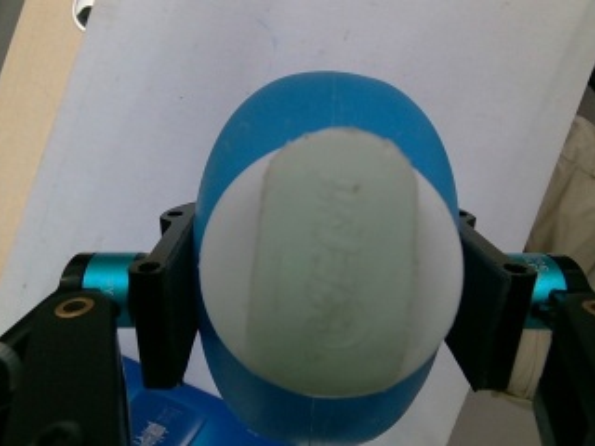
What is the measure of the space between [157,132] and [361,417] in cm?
39.4

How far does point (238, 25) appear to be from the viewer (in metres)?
0.41

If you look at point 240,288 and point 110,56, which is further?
point 110,56

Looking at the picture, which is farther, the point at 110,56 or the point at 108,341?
the point at 110,56

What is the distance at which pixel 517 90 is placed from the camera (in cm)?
40.8

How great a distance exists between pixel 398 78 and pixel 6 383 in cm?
41.5

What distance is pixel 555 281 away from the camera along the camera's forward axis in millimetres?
86

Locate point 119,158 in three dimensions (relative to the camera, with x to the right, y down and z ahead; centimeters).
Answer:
(-18.9, -6.8, 42.0)

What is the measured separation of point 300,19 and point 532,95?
24.4 centimetres

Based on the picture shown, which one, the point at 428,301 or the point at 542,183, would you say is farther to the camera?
the point at 542,183

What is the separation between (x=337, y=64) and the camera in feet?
1.35

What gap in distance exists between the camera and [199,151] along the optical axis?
1.369ft

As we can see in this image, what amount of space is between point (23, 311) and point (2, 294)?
1.20 inches

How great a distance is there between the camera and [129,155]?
0.42 metres

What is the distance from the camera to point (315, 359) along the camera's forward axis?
70 millimetres

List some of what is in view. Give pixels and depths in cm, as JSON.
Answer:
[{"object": "cap", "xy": [330, 279], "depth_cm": 6.8}]

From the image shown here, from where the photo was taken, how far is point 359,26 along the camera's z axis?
411 millimetres

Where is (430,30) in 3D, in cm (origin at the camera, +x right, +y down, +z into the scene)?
(13.3, -19.3, 40.9)
